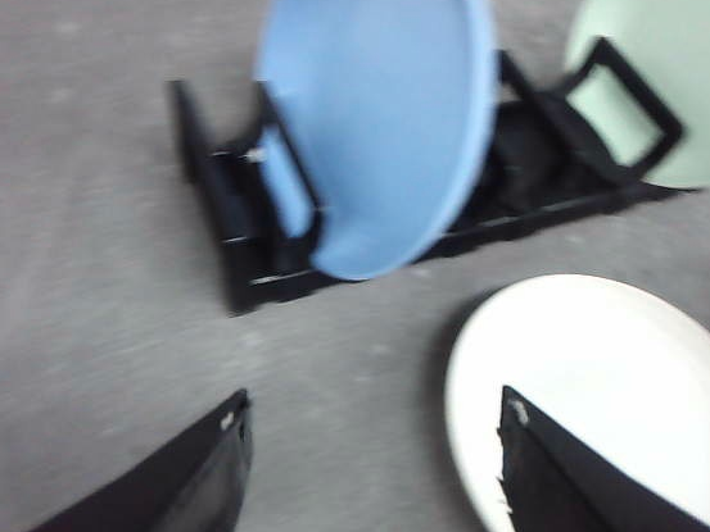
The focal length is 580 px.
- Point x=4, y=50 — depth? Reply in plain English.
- I'd say 45.0 cm.
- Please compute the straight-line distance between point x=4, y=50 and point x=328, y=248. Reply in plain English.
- The distance is about 30.2 cm.
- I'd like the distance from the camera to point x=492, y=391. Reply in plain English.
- Depth: 35.6 cm.
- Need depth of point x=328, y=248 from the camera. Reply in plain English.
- The camera is 36.2 cm from point x=328, y=248.
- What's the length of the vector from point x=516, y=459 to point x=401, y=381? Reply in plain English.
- The distance is about 24.8 cm.
